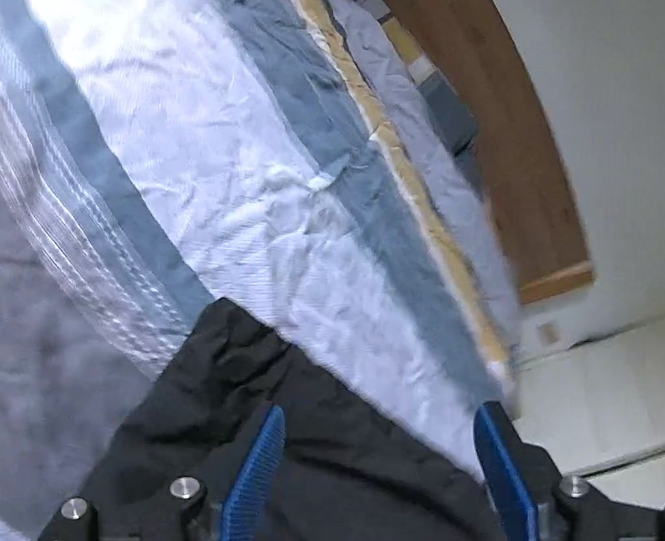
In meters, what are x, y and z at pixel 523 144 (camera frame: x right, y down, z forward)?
(0.736, -0.513, 1.405)

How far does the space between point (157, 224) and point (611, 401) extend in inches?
83.85

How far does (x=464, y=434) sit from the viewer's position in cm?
75.8

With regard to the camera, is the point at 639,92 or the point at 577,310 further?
the point at 577,310

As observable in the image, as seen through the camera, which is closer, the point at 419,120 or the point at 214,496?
the point at 214,496

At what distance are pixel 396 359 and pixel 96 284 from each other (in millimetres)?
465

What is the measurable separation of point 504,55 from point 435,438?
131.6 cm

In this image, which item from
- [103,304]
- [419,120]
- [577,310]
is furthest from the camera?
[577,310]

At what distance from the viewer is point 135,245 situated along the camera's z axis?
11.34 inches

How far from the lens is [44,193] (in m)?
0.225

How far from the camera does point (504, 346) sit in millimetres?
1390

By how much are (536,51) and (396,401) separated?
4.575 feet

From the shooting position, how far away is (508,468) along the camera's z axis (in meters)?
0.077

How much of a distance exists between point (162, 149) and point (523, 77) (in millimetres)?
1397

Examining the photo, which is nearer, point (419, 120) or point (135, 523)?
point (135, 523)

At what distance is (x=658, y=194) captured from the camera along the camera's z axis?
4.505 ft

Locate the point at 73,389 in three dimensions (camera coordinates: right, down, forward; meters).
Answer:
(-0.166, 0.070, 0.208)

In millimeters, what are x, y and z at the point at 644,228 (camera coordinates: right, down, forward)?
(1465, -235, 1485)

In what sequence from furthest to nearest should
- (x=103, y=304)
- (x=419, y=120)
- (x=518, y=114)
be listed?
(x=518, y=114) → (x=419, y=120) → (x=103, y=304)

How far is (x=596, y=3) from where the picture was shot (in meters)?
1.028

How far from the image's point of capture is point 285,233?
46.9 centimetres

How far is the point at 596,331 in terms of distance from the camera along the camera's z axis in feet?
6.237

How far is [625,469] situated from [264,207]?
1.893m
